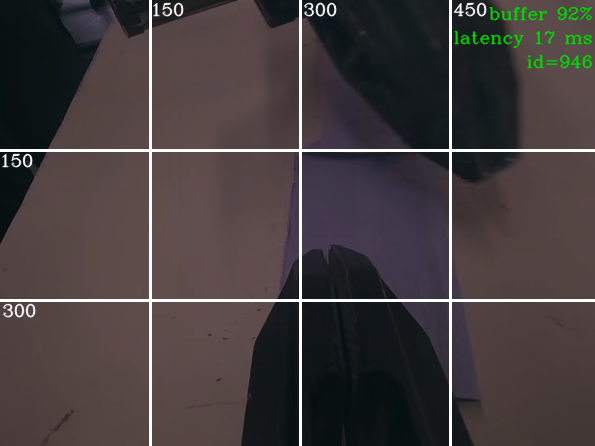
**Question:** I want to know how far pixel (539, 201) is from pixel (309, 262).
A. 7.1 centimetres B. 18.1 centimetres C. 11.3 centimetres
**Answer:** A.

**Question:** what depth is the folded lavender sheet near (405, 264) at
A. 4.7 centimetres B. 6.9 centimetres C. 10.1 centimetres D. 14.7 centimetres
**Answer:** C.

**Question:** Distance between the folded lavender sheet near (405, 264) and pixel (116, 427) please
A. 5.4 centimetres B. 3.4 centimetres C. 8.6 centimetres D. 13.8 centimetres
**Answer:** C.

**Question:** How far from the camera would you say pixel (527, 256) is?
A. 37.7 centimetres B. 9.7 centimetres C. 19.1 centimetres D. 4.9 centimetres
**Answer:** B.

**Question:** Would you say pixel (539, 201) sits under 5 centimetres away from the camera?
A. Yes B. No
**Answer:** B.

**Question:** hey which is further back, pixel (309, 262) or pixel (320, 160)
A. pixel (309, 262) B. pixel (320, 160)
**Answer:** B.

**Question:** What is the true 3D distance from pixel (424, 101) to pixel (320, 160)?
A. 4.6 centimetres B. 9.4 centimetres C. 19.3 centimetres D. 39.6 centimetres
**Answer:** A.

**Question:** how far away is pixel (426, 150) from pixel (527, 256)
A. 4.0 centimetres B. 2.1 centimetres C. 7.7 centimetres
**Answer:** A.

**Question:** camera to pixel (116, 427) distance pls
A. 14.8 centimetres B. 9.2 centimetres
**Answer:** B.

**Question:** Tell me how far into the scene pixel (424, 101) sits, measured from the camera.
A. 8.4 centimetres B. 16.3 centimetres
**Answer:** A.

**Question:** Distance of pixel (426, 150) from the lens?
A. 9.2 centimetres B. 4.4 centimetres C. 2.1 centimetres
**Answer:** A.

